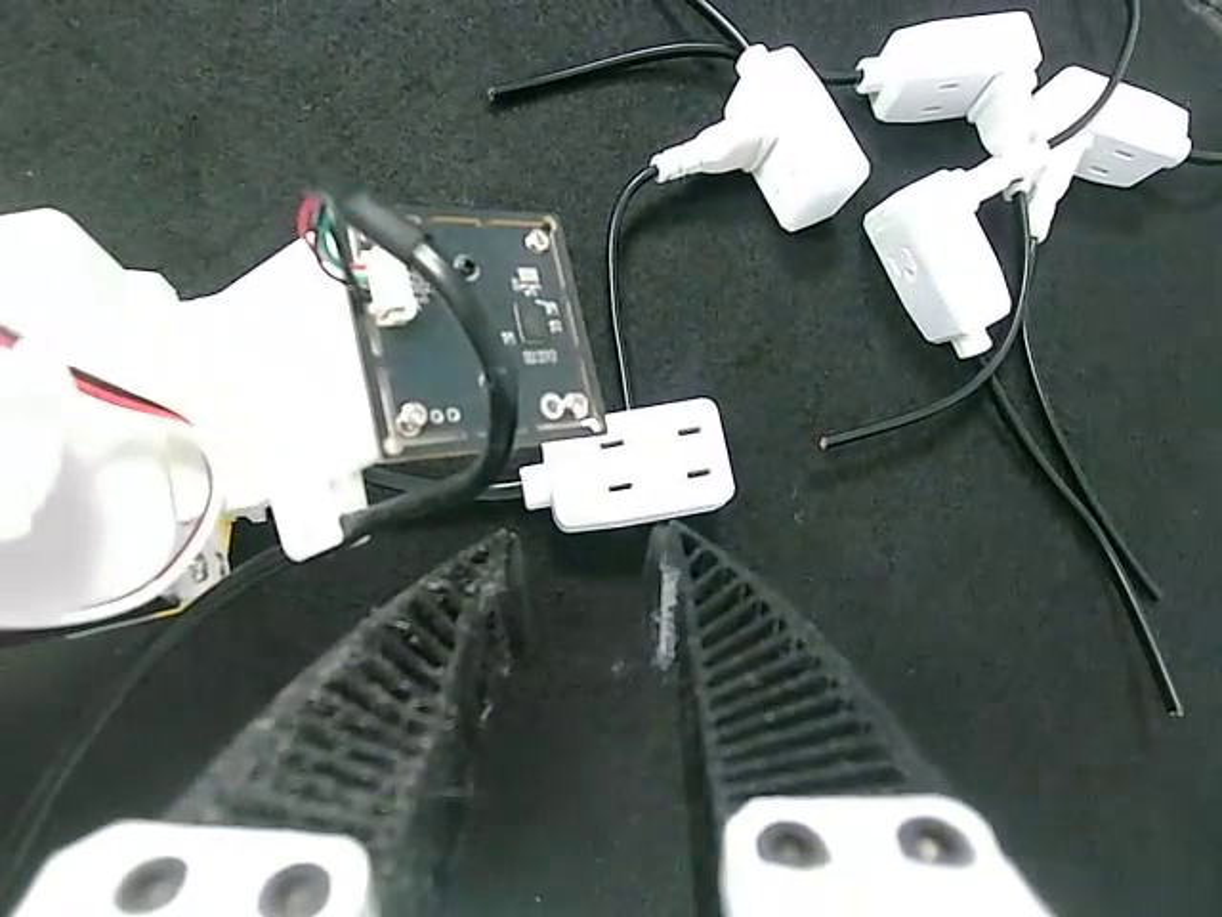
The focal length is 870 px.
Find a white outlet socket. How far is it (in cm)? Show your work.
Pixel: (631, 465)
Endpoints: (524, 488), (727, 450)
Size in the image = sqrt((727 - 524)**2 + (488 - 450)**2) = 207 px
Actual size ~ 5.7 cm
Distance from the camera = focal length * actual size / size in the image = 870 * 5.7 / 207 = 24.0 cm
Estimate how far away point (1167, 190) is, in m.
0.323
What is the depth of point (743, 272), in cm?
28.2
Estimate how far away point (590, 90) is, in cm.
28.8
